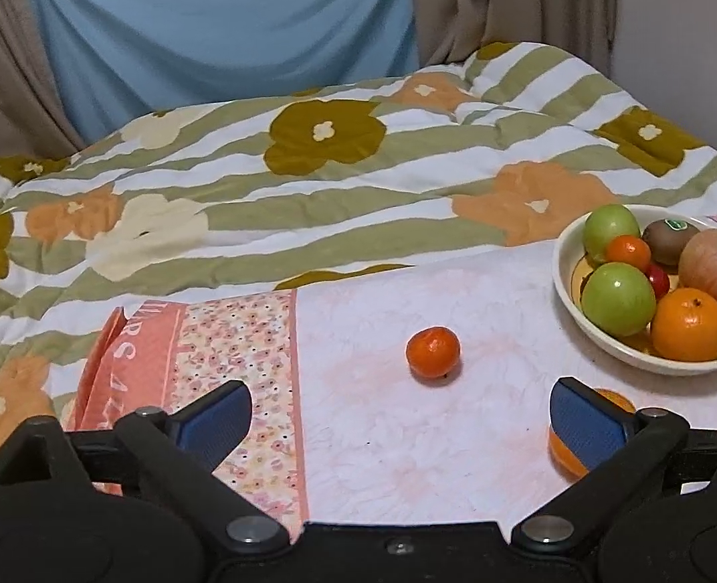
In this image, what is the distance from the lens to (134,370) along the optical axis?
39.6 centimetres

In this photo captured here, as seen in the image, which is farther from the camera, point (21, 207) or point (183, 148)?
point (183, 148)

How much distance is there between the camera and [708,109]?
3.209 ft

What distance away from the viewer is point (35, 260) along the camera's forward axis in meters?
0.864

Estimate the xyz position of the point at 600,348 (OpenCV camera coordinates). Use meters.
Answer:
(0.184, 0.045, 0.348)

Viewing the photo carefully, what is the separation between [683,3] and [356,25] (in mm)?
964

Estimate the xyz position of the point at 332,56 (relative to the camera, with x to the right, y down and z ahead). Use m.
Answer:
(-0.093, -0.730, 1.436)

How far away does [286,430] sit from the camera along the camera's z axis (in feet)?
1.126

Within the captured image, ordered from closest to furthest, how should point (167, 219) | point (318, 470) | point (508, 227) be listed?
point (318, 470)
point (508, 227)
point (167, 219)

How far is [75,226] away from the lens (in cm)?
90.9

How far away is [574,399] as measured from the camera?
0.118m

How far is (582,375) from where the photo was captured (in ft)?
1.099

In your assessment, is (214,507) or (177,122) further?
(177,122)

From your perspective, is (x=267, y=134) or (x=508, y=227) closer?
(x=508, y=227)

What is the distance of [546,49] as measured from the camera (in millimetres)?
1079

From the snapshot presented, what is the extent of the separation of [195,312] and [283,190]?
1.658ft

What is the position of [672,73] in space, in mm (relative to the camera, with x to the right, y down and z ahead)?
(848, -595, 1068)

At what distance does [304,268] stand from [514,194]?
376 millimetres

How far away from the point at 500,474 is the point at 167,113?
1.238 m

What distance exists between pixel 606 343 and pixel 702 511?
0.930ft

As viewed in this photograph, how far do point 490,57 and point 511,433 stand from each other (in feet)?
3.750

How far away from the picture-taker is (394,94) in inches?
47.52

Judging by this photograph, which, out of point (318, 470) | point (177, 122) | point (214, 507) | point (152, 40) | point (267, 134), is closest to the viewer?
point (214, 507)
